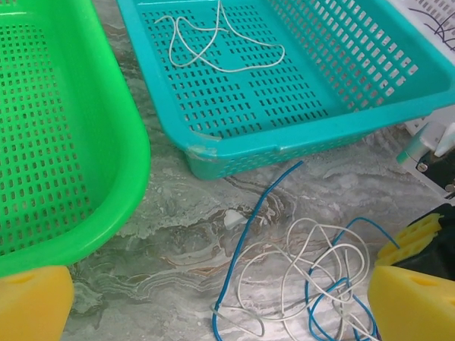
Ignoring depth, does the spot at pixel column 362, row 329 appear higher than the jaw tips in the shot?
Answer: No.
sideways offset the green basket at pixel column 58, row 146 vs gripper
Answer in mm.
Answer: 146 mm left.
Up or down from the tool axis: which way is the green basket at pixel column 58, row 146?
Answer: Down.
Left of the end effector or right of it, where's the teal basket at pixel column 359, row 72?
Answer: Right.
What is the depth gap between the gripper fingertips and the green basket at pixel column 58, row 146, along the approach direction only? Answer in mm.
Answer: 183 mm.
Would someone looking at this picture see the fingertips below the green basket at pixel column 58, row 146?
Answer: Yes.
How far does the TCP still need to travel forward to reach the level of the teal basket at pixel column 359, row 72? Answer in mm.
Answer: 275 mm.
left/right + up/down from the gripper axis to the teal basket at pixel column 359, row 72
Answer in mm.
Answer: 155 mm right and 29 mm up.
